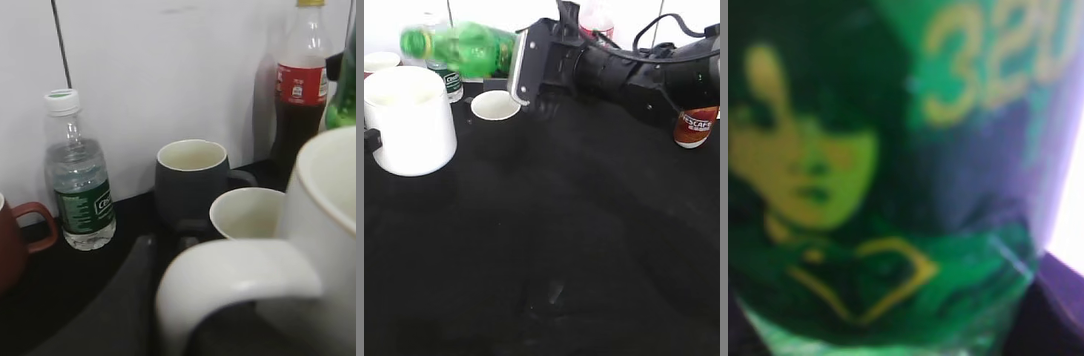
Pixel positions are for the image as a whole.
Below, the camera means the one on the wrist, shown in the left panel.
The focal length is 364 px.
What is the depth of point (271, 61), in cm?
48.9
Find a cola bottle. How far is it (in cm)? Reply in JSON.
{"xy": [298, 89], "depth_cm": 44.6}
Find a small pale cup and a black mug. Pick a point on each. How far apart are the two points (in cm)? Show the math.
Small pale cup: pixel (247, 210), depth ≈ 33.3 cm
Black mug: pixel (191, 182), depth ≈ 38.3 cm
Difference in the image plane ≈ 5.2 cm
Depth difference = 38.3 − 33.3 = 5.0 cm
Total distance = √(difference in the image plane² + depth difference²) = √(5.2² + 5.0²) = 7.2 cm
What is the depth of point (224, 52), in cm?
45.8
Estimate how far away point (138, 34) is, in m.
0.408
